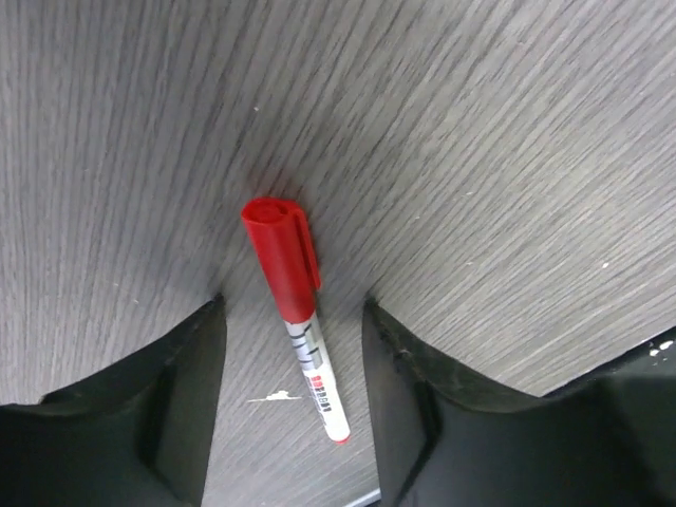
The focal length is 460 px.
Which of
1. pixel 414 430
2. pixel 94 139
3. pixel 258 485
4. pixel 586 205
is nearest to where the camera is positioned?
pixel 414 430

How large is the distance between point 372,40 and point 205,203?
0.06 metres

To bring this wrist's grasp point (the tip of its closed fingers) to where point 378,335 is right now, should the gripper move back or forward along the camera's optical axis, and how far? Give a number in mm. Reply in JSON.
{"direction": "back", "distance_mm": 32}

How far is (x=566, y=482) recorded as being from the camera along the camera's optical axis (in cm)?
3.8

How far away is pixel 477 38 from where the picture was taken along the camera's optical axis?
0.09 m

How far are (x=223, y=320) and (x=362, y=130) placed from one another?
0.204 ft

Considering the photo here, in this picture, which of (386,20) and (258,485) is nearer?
(386,20)

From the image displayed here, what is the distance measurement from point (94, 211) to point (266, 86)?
0.06m

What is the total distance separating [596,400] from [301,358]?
0.399 feet

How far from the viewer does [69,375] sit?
176 millimetres

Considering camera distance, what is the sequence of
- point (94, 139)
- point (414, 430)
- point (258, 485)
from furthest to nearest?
point (258, 485) > point (94, 139) > point (414, 430)

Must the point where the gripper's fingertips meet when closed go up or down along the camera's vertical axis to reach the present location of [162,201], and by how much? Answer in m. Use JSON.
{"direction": "up", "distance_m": 0.032}

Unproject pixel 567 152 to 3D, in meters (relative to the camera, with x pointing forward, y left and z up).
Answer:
(0.108, -0.052, 0.023)

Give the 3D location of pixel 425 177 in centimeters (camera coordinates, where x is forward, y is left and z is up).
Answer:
(11.2, -2.1, 1.8)

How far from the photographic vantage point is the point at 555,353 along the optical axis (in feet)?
0.57

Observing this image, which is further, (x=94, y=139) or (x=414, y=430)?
(x=94, y=139)

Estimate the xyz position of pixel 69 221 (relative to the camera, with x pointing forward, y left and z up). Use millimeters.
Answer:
(116, 72, 9)

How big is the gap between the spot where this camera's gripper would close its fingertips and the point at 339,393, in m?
0.06

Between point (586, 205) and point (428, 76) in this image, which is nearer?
point (428, 76)

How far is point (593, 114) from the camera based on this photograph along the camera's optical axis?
10.1 centimetres

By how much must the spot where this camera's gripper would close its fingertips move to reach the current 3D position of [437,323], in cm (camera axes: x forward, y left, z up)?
(0.8, -4.8, -0.5)

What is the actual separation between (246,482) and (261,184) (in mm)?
232

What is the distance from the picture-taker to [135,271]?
132mm

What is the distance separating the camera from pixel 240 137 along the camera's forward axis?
0.10 metres

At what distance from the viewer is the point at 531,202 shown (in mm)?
119

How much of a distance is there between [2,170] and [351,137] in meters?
0.08

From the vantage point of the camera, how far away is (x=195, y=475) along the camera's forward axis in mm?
93
